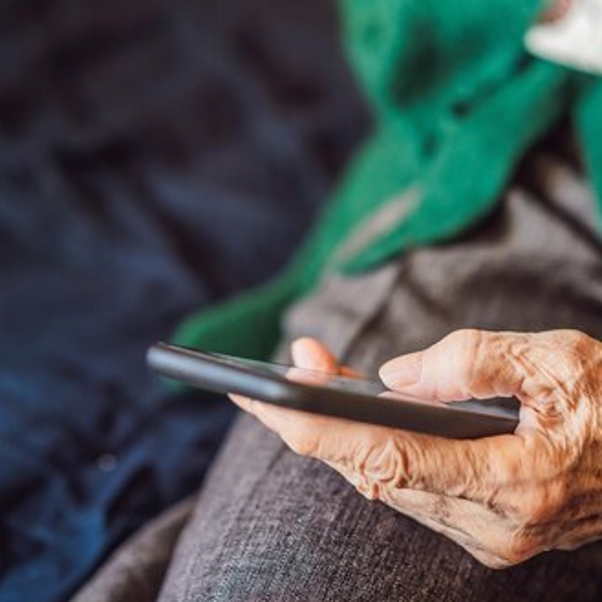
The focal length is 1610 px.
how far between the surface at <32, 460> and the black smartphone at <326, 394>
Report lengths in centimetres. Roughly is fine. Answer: 32 cm
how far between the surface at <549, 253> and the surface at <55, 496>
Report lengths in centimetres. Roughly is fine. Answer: 27 cm
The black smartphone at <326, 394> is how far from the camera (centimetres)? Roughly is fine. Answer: 54 cm
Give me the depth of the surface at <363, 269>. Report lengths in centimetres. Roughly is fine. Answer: 78 cm
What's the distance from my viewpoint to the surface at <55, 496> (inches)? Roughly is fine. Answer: 31 in
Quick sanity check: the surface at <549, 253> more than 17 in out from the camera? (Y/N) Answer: Y
